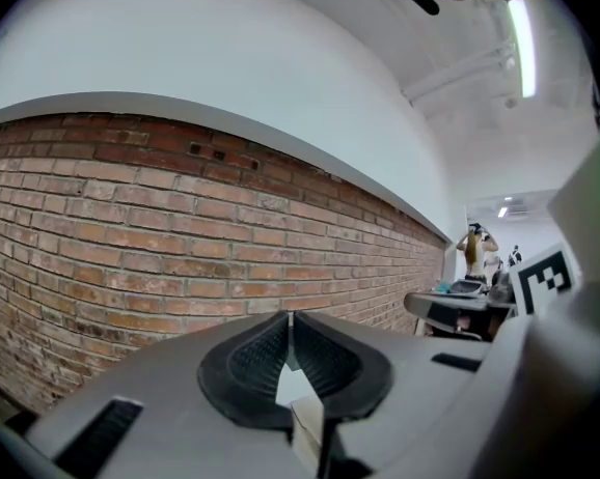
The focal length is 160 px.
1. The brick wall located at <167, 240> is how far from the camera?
0.347 m
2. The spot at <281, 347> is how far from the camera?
0.097 m
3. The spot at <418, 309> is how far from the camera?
0.144 m
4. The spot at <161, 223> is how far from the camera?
0.337 m
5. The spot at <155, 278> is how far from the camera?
0.324 m
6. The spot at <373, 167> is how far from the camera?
0.607 m
